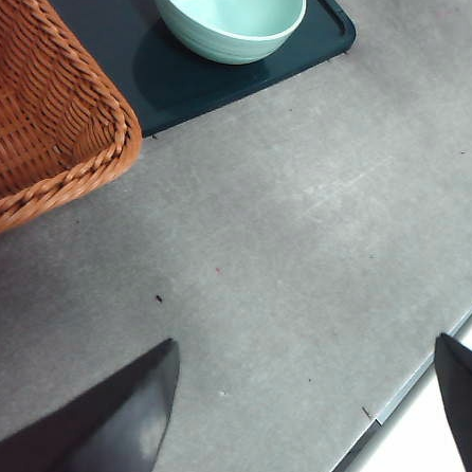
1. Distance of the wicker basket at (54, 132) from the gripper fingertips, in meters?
about 0.266 m
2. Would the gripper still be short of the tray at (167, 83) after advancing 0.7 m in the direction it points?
no
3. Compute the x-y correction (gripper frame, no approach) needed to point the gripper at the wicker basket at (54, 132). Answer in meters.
left 0.164 m and up 0.024 m
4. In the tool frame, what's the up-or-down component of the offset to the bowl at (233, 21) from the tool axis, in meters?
up 0.098 m
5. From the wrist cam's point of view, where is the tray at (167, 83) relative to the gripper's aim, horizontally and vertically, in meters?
left 0.110 m and up 0.051 m
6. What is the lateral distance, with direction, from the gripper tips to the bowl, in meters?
left 0.067 m
